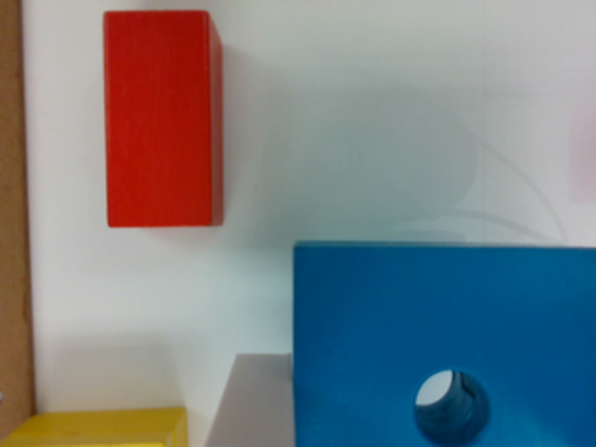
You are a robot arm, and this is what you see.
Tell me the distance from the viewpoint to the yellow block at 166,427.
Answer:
6.7 in
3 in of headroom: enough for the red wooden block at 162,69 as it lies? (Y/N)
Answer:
Y
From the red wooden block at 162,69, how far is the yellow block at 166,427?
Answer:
4.1 in
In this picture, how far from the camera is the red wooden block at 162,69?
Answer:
6.1 in
